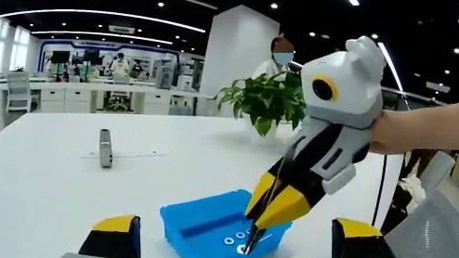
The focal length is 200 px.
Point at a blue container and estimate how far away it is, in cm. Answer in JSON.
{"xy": [200, 225], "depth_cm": 28.6}
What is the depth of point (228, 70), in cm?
309.1
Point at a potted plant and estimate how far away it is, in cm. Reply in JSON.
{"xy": [271, 99], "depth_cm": 70.7}
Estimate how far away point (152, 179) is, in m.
0.409
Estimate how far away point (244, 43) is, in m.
3.025
